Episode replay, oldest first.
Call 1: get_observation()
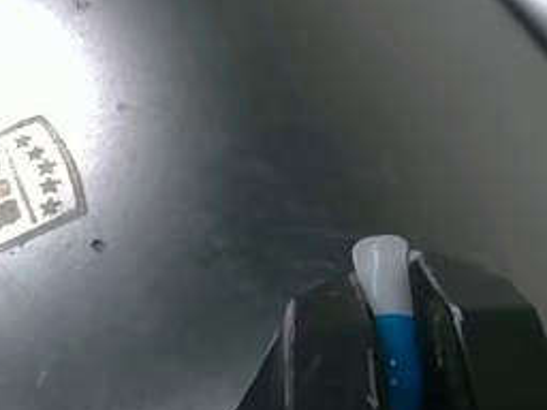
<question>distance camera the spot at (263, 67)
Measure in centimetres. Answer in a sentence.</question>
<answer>By my estimate, the spot at (263, 67) is 12.9 cm from the camera.</answer>
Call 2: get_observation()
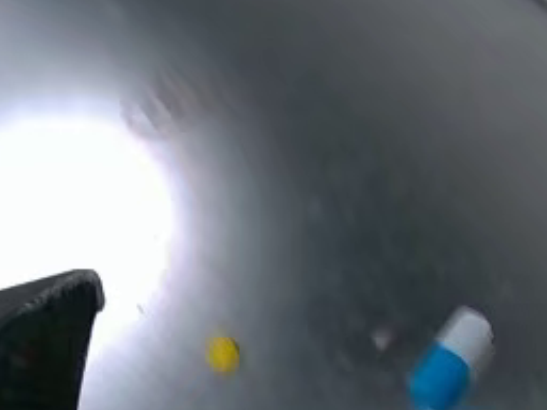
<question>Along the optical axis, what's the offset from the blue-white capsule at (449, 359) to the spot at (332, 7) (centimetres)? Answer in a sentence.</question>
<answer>Along the optical axis, the spot at (332, 7) is offset behind the blue-white capsule at (449, 359) by 5.6 cm.</answer>
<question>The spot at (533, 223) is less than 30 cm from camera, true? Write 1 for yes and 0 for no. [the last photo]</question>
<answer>1</answer>
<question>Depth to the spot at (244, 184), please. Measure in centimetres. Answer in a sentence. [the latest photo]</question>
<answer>Seen from the camera, the spot at (244, 184) lies at a depth of 18.0 cm.</answer>
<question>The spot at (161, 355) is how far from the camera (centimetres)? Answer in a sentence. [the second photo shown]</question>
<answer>The spot at (161, 355) has a depth from the camera of 16.1 cm.</answer>
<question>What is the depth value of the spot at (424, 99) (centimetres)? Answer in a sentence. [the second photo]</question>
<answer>The image puts the spot at (424, 99) at a depth of 18.1 cm.</answer>
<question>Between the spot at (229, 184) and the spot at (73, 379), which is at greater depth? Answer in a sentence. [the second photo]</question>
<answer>When the spot at (229, 184) and the spot at (73, 379) are compared by camera distance, the farther is the spot at (229, 184).</answer>
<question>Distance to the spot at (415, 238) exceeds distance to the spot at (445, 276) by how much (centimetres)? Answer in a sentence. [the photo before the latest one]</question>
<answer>The offset in depth of the spot at (415, 238) relative to the spot at (445, 276) is 2.2 cm.</answer>
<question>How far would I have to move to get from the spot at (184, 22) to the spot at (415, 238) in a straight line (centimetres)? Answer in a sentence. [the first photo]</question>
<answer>distance from the spot at (184, 22) to the spot at (415, 238) is roughly 5.2 cm</answer>
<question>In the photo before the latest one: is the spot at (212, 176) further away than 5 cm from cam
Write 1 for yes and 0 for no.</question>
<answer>1</answer>
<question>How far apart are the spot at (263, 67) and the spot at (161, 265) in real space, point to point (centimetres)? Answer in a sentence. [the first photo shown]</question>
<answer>The actual distance between the spot at (263, 67) and the spot at (161, 265) is close to 3.6 cm.</answer>
